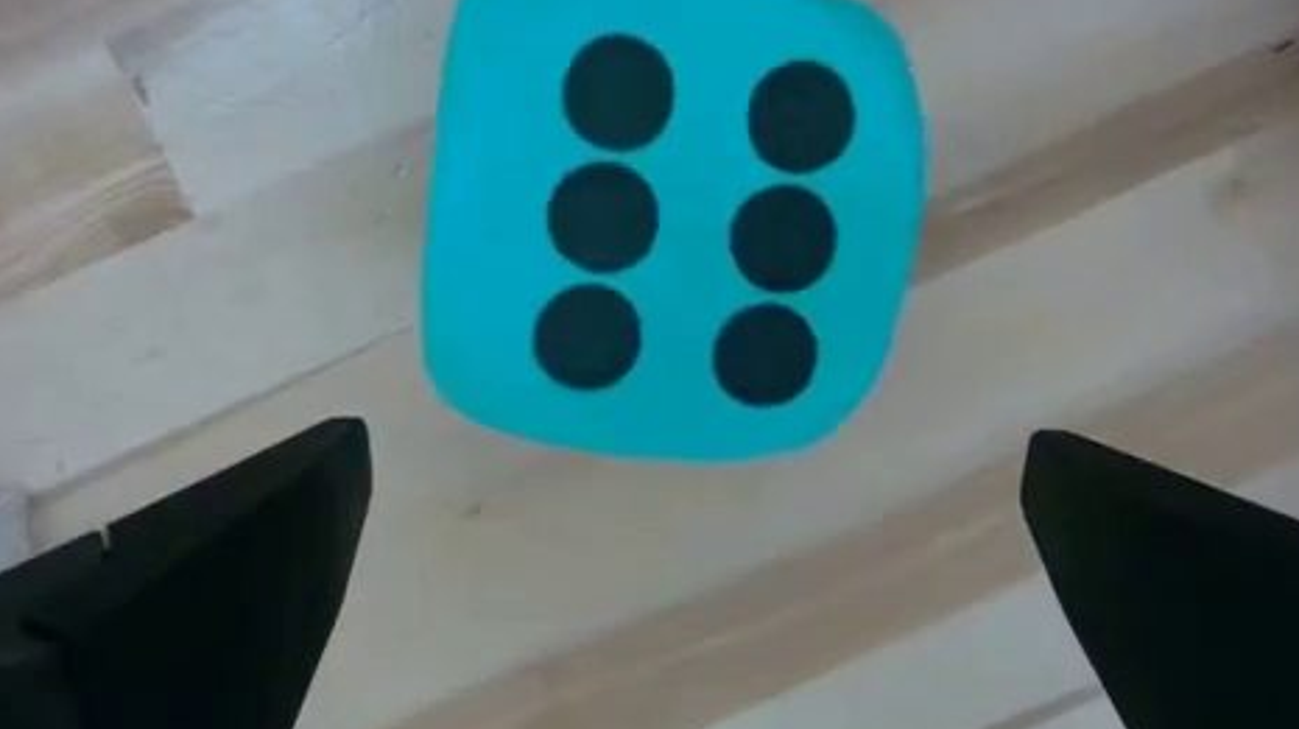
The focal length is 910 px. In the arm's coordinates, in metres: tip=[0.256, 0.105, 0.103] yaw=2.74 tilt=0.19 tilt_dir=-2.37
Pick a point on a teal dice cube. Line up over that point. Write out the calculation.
Teal dice cube: at (671, 205)
Spot straight below the gripper: (664, 378)
Error right in the picture ≈ 0.001 m
Error up in the picture ≈ 0.028 m
Picture right, in the arm's axes = (cos(yaw), sin(yaw)) = (cos(2.74), sin(2.74)) = (-0.920, 0.391)
Picture up, in the arm's axes = (-sin(yaw), cos(yaw)) = (-0.391, -0.920)
Move = error right × picture right + error up × picture up = 0.001 × (-0.920, 0.391) + 0.028 × (-0.391, -0.920) = (-0.012, -0.025) m
New position = tip + move = (0.256, 0.105) + (-0.012, -0.025) = (0.244, 0.080) m
Length of the move = √((-0.012)² + (-0.025)²) = 0.028 m
Lined up before moving (within 0.02 m)? 0.028 ≥ 0.02, so no
